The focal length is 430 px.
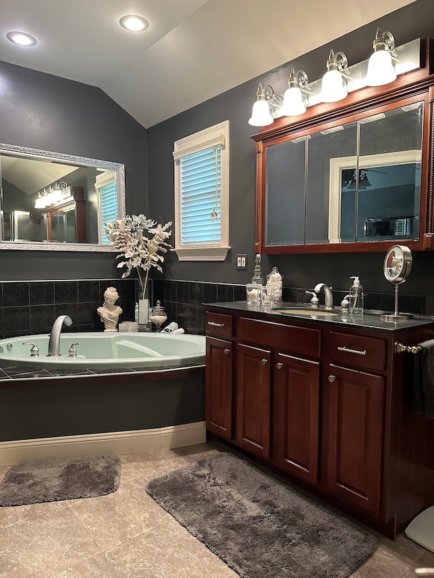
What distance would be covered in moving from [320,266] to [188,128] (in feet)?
6.14

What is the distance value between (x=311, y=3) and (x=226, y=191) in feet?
4.46

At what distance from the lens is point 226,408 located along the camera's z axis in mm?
2568

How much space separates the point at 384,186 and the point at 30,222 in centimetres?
276

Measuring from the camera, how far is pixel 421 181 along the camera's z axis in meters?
2.11

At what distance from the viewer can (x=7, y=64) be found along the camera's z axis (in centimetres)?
347

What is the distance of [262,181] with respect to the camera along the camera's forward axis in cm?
297

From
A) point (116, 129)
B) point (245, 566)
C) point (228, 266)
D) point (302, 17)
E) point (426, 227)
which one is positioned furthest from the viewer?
point (116, 129)

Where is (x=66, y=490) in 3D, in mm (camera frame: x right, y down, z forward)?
(-763, 1026, 2205)

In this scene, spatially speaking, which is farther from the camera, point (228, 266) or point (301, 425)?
point (228, 266)

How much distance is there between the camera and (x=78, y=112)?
3842 mm

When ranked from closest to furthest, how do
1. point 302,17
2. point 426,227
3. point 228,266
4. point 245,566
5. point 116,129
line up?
1. point 245,566
2. point 426,227
3. point 302,17
4. point 228,266
5. point 116,129

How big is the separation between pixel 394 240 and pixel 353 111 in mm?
767

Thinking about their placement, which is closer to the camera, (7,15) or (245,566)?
(245,566)

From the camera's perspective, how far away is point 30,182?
360 cm

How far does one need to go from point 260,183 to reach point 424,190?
3.79 feet

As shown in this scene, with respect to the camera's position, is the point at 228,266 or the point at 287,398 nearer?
the point at 287,398

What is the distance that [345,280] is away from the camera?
101 inches

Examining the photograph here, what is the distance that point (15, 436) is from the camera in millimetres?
2510

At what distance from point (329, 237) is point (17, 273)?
2.53 m

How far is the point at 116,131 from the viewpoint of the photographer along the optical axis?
4074 mm

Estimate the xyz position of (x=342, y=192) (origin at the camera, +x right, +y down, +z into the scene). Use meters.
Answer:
(0.73, -0.56, 2.52)

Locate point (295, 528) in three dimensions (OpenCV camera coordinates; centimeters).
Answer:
(34, 105, 191)
